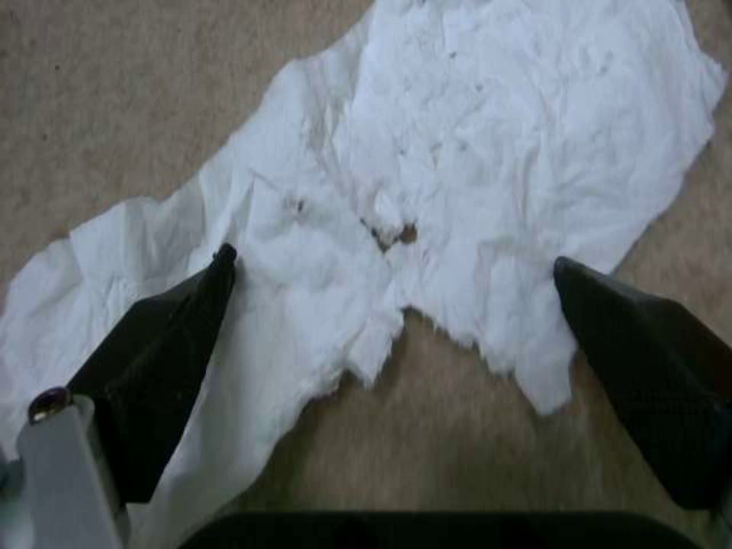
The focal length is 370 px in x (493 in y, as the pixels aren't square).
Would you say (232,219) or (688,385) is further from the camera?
(232,219)

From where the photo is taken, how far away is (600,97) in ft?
0.403

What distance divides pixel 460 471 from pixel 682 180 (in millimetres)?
101

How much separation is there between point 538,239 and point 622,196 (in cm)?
2.9

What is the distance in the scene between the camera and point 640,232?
0.116 m

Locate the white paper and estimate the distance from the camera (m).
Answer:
(458, 152), 0.124 m

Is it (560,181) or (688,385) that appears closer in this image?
(688,385)

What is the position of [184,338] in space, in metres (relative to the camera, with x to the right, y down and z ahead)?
(-0.045, 0.011, 0.092)

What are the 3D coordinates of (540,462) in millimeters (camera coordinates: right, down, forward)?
(55, 44, 118)

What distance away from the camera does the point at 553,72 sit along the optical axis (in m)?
0.127

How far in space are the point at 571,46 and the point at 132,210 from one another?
0.159 meters

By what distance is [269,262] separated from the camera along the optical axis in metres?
0.123

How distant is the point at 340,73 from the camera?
13.5cm

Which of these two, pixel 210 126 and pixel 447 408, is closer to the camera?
pixel 447 408

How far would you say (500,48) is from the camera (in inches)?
5.22

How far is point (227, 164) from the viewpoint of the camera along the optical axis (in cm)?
13.3

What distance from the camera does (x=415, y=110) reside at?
129 mm

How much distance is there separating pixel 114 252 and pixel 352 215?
0.081 metres
